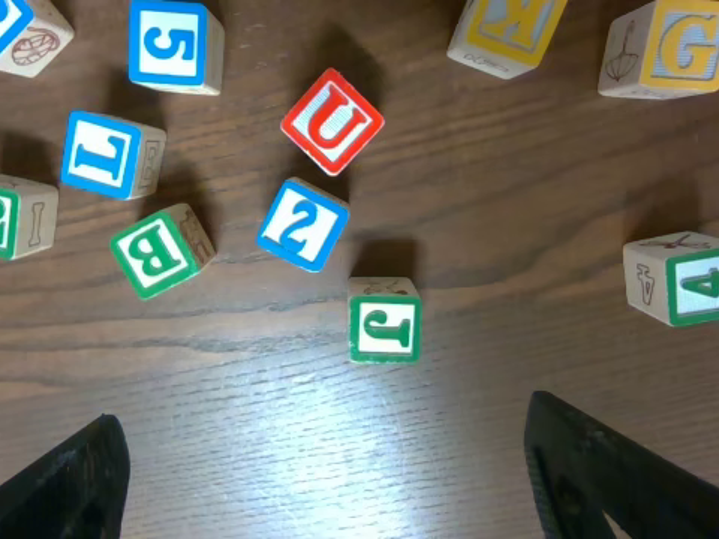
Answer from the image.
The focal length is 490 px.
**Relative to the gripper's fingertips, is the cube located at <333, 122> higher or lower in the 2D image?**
Higher

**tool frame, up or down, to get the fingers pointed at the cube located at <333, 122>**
Up

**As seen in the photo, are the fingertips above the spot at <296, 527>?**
Yes

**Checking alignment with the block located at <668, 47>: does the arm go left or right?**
Right

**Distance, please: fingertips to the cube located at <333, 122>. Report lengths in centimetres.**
13.1 centimeters

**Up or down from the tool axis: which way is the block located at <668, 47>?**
Up

